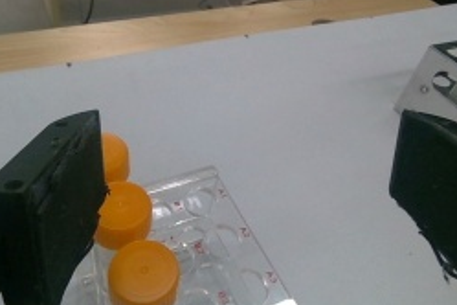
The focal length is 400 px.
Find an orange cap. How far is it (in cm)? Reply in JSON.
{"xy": [144, 271], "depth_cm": 11.4}
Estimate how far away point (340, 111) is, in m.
0.379
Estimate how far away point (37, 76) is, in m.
0.360
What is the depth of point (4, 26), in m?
1.649
